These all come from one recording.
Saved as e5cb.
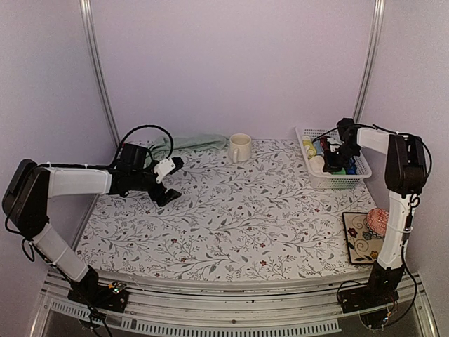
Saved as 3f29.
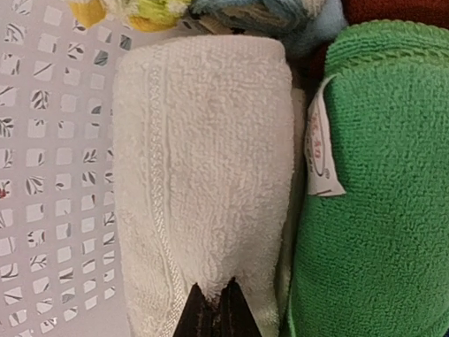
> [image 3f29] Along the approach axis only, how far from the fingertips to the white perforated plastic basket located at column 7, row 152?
around 1.2 cm
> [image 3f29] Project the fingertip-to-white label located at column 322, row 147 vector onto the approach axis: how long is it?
around 1.0 cm
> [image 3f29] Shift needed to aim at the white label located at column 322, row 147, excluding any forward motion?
right 2.9 cm and up 5.1 cm
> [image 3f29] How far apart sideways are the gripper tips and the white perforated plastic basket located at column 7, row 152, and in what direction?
left 6.9 cm
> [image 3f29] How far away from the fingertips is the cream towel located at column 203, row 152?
around 5.0 cm
